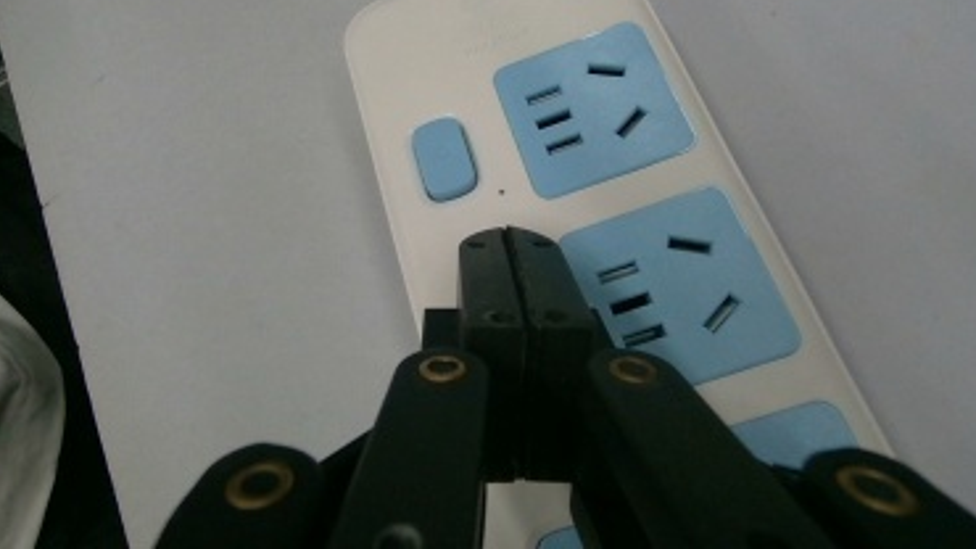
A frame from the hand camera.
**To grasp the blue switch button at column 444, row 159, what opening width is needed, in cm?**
1.2

